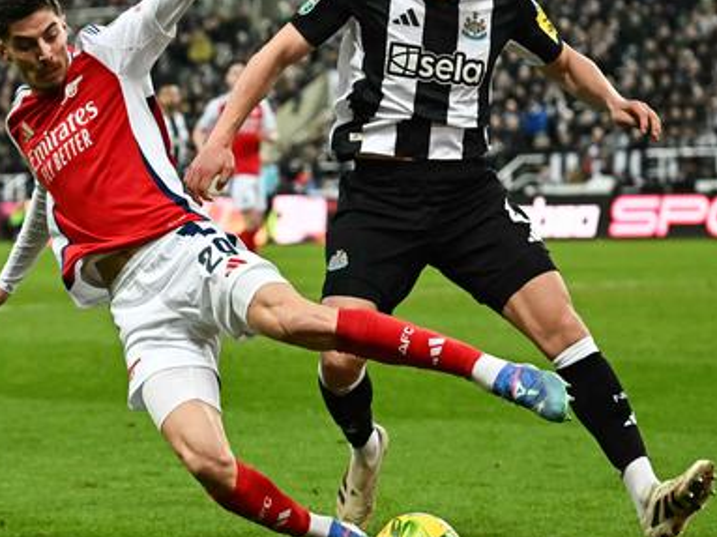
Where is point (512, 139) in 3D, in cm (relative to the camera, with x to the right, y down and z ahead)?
(299, -252, 3745)

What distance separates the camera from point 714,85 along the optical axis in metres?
36.7

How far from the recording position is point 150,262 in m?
6.05

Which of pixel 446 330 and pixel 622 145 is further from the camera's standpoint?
pixel 622 145

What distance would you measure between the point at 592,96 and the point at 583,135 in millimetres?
30539

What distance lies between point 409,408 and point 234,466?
4937mm

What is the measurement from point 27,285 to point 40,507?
47.0 ft

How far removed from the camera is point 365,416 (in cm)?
679

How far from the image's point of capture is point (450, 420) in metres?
10.1

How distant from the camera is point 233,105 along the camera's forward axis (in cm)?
629

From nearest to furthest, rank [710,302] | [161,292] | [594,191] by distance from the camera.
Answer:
[161,292] < [710,302] < [594,191]

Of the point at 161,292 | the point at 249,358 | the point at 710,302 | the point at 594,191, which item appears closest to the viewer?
the point at 161,292

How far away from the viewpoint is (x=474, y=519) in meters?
7.09

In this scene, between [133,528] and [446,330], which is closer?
[133,528]

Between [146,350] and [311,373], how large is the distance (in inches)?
256

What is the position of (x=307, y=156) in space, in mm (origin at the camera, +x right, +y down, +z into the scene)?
(-1050, -2332, 39740)

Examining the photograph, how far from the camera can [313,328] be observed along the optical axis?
18.2 ft

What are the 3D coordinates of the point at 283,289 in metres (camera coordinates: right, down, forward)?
(-0.22, 0.06, 5.71)

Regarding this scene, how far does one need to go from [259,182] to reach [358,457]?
1487 centimetres

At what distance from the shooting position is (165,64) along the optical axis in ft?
150

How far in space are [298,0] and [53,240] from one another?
39.8 metres

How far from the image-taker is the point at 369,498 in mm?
6779
